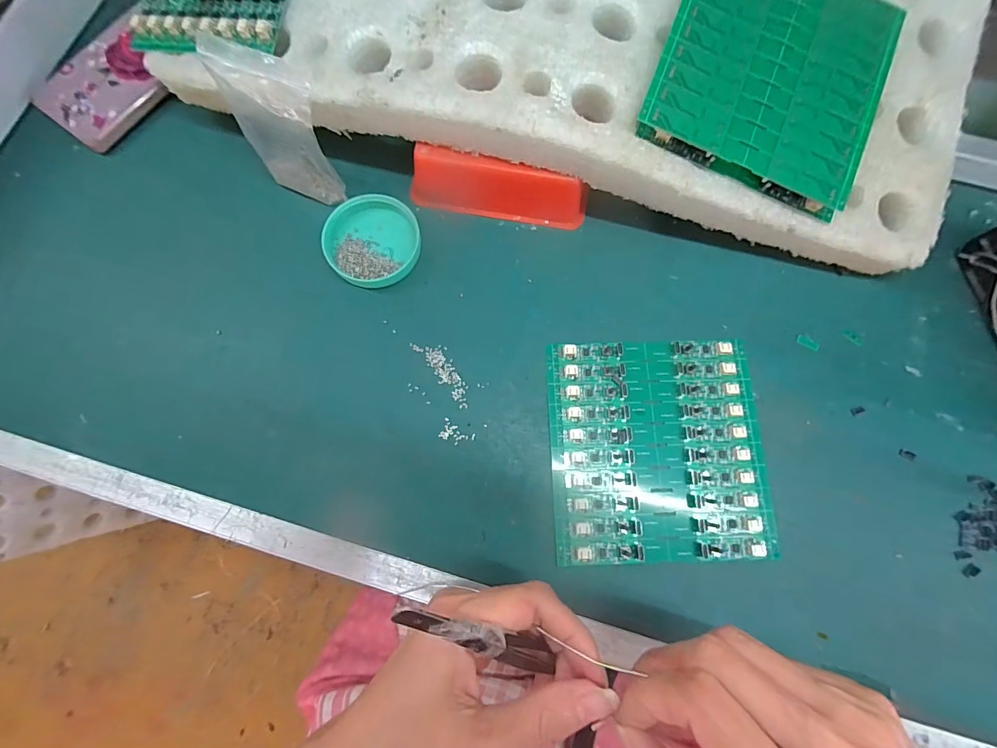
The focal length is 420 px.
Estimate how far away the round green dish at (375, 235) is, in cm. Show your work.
Opposite edges: (320, 241), (421, 241)
Physical size ≈ 7.1 cm
Apparent size = 421 - 320 = 101 px
Depth = focal length × physical size / apparent size = 420 × 7.1 / 101 = 29.5 cm
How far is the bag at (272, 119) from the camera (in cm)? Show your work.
Opposite edges: (234, 43), (329, 205)
Physical size ≈ 12.1 cm
Apparent size = √((329 - 234)² + (205 - 43)²) = 188 px
Depth = focal length × physical size / apparent size = 420 × 12.1 / 188 = 27.0 cm
